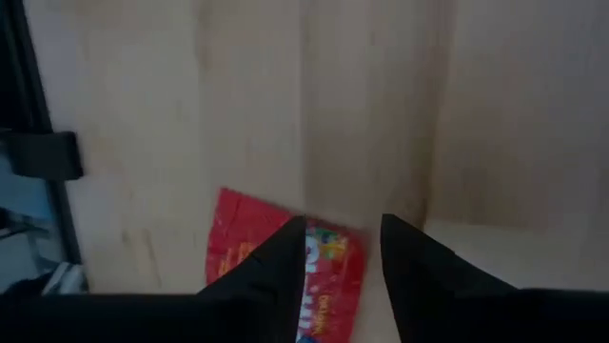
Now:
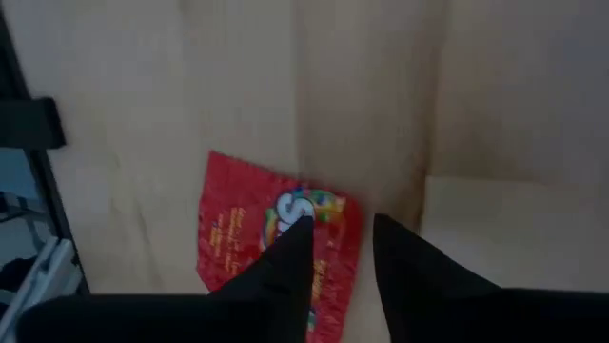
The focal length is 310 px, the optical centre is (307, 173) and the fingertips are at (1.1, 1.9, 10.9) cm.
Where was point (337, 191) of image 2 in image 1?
[340, 229]
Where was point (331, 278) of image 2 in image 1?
[334, 312]
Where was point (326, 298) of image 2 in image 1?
[329, 332]
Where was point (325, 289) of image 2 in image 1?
[328, 322]
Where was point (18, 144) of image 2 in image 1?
[37, 174]
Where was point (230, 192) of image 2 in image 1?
[239, 227]
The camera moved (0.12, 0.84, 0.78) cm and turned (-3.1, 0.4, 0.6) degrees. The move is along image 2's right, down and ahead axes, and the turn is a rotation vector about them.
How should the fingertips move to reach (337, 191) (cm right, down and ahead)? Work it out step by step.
In image 1: (340, 229)
Lens distortion: small
Corrected for the turn = (340, 229) rotated by (3.1, -0.4, -0.6) degrees = (338, 211)
Parallax in y = 211 − 191 = 20 px
Pixels from centre = 211 − 173 = 38 px
Depth = (focal length × move down − pixels from centre × move ahead) ÷ parallax = (310 × 0.84 − 38 × 0.78) ÷ 20 = (260.4 − 29.64) ÷ 20 = 230.76 ÷ 20 = 11.5 cm
Right of the camera = (x − centre x) × depth ÷ focal length = (337 − 307) × 11.5 ÷ 310 = 1.1 cm
Down from the camera = (y − centre y) × depth ÷ focal length = (191 − 173) × 11.5 ÷ 310 = 0.7 cm
Offset = (right, down, depth) − fingertips = (1.1, 0.7, 11.5) − (1.1, 1.9, 10.9) = (0.0, -1.2, 0.6) cm
Would the fingertips close on that exact spot? maybe
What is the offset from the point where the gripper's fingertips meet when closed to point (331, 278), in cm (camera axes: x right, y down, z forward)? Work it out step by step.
In image 1: (334, 312)
Lens distortion: small
Corrected for the turn = (334, 312) rotated by (3.1, -0.4, -0.6) degrees = (333, 292)
Parallax in y = 292 − 278 = 14 px
Pixels from centre = 292 − 173 = 119 px
Depth = (focal length × move down − pixels from centre × move ahead) ÷ parallax = (310 × 0.84 − 119 × 0.78) ÷ 14 = (260.4 − 92.82) ÷ 14 = 167.58 ÷ 14 = 12.0 cm
Right of the camera = (x − centre x) × depth ÷ focal length = (331 − 307) × 12.0 ÷ 310 = 0.9 cm
Down from the camera = (y − centre y) × depth ÷ focal length = (278 − 173) × 12.0 ÷ 310 = 4.1 cm
Offset = (right, down, depth) − fingertips = (0.9, 4.1, 12.0) − (1.1, 1.9, 10.9) = (-0.2, 2.2, 1.1) cm
Would the fingertips close on that exact spot? no
